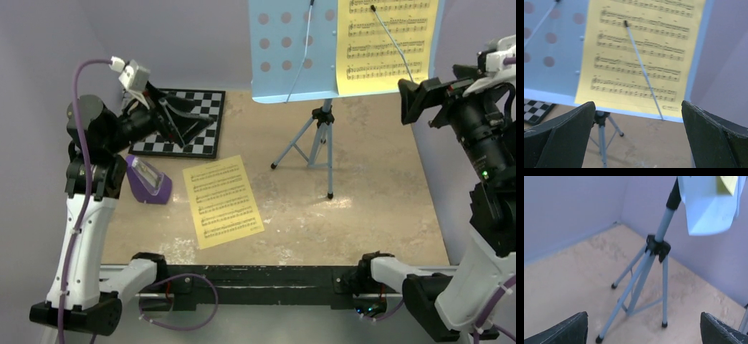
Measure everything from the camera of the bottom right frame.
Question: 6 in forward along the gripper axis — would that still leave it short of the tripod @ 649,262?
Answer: Yes

